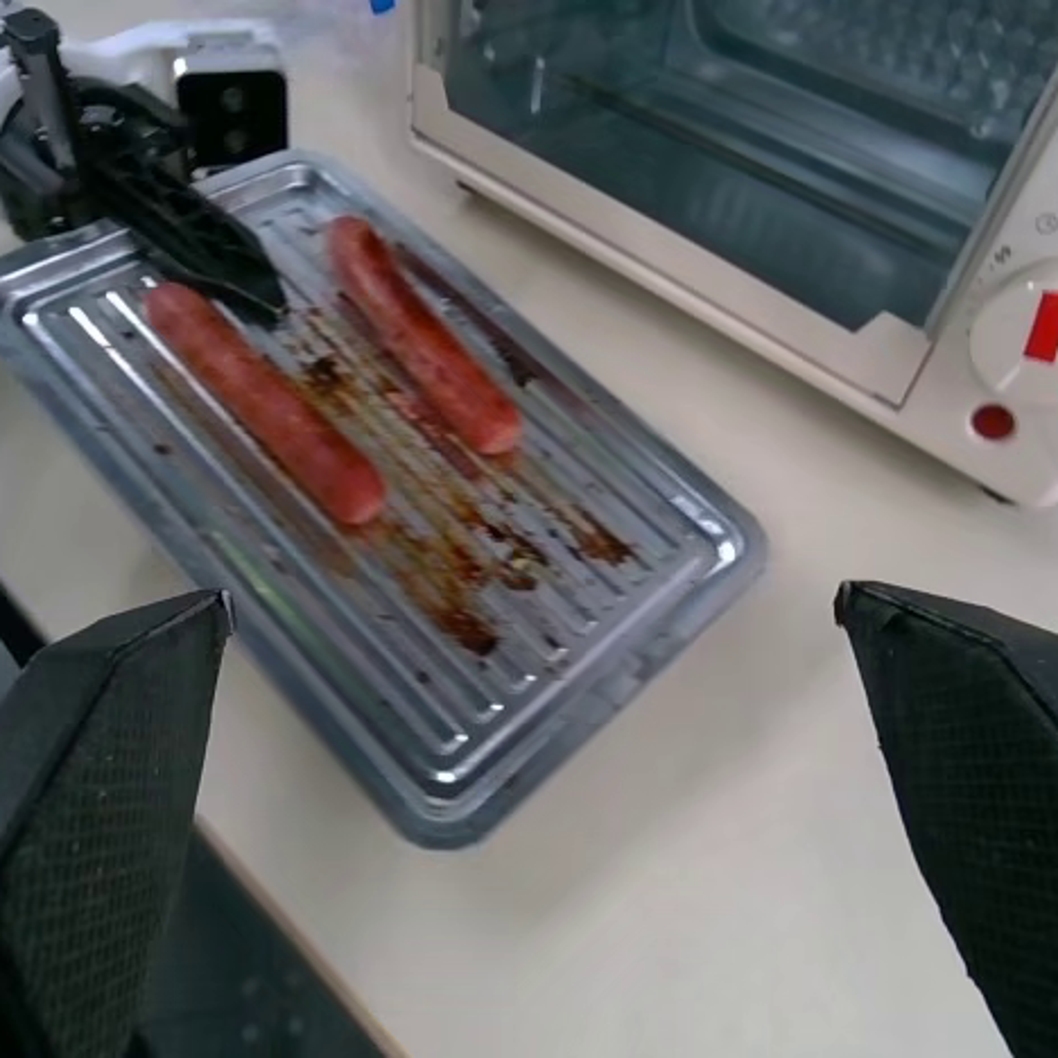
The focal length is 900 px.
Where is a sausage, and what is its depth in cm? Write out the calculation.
Location: (265, 401)
Edges: (242, 425), (289, 378)
Span in pixels = sqrt((289 - 242)**2 + (425 - 378)**2) = 66 px
Actual span ~ 2.1 cm
Depth = focal length * actual span / span in pixels = 900 * 2.1 / 66 = 28.6 cm
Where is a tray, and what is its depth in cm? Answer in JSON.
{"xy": [460, 638], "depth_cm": 24.9}
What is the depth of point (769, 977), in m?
0.22
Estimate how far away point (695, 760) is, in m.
0.26
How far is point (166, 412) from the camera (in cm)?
27.0
